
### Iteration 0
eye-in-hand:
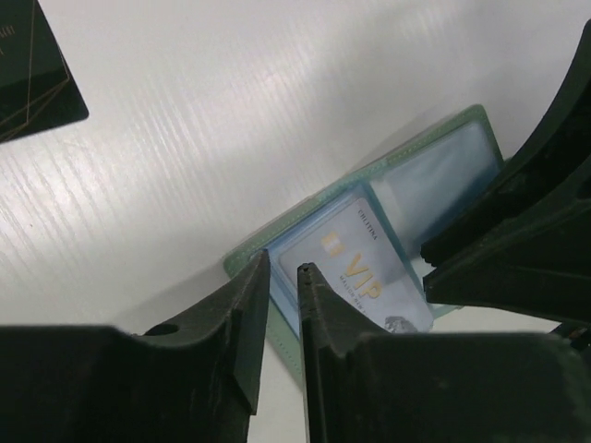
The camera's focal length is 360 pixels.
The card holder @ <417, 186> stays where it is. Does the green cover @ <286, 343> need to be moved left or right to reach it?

right


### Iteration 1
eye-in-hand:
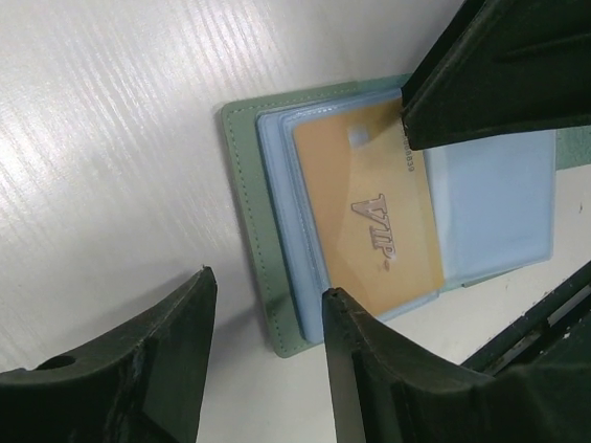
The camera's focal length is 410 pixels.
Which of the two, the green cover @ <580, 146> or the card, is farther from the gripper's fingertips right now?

green cover

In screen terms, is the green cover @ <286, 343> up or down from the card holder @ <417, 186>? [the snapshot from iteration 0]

down

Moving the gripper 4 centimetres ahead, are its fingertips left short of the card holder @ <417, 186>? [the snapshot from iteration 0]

Yes.

